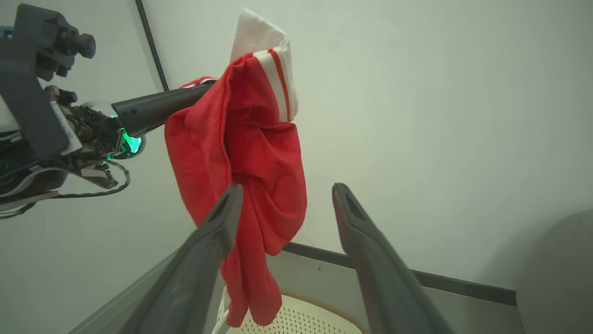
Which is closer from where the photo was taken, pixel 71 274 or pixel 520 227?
pixel 520 227

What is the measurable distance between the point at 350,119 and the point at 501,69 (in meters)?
0.288

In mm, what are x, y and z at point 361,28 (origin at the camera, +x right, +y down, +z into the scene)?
(134, -324, 462)

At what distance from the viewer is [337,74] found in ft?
1.718

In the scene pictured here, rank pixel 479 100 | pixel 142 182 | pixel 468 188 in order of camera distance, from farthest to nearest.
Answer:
pixel 142 182
pixel 468 188
pixel 479 100

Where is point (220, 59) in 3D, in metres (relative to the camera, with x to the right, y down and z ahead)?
(-0.227, -0.370, 0.664)

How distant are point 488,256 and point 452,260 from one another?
0.075 metres

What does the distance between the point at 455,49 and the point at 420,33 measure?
70mm

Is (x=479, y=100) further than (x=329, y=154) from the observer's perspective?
No

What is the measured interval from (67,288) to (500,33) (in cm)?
117.0

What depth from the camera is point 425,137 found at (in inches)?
19.10

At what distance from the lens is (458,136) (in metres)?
0.454

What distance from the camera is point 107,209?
0.689 meters

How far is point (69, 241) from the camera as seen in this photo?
61.1cm

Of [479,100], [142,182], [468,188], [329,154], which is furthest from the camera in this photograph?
[142,182]

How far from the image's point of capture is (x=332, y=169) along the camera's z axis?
2.065 ft

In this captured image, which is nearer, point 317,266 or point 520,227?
point 520,227

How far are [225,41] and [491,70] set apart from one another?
626mm

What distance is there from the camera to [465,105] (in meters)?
0.428

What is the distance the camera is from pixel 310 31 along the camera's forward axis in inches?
20.08

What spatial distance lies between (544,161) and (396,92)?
30.1cm

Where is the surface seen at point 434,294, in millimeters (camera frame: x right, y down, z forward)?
(376, 301, 609)

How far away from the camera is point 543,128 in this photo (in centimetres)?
38.1
